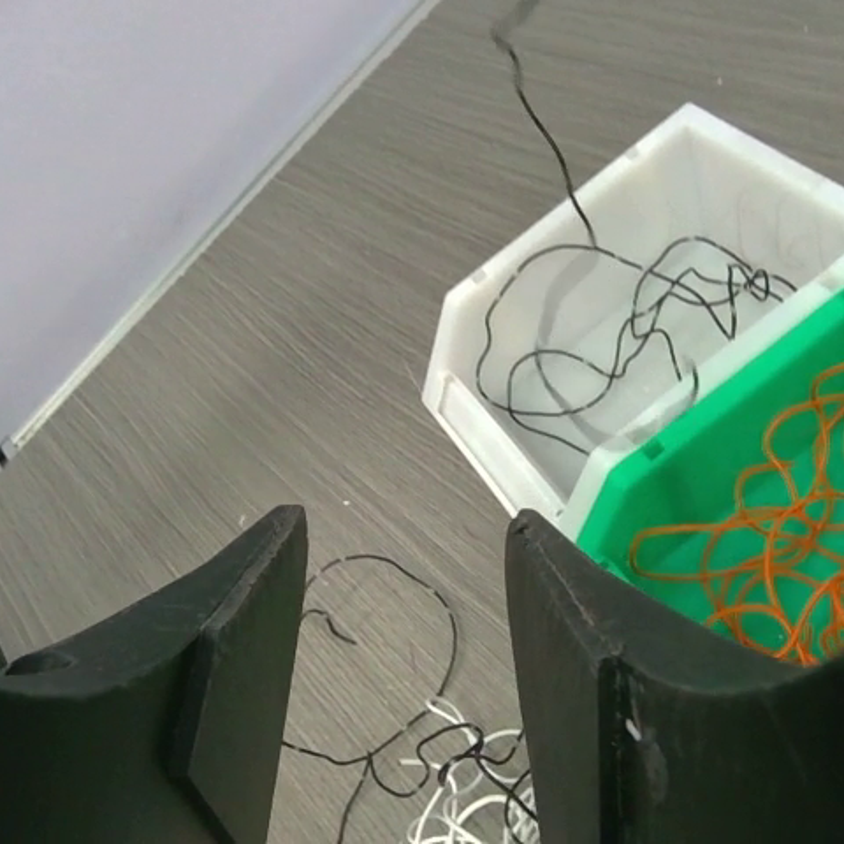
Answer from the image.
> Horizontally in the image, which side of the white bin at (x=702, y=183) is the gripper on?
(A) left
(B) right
A
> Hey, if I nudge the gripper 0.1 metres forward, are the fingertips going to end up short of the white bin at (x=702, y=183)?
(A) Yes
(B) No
A
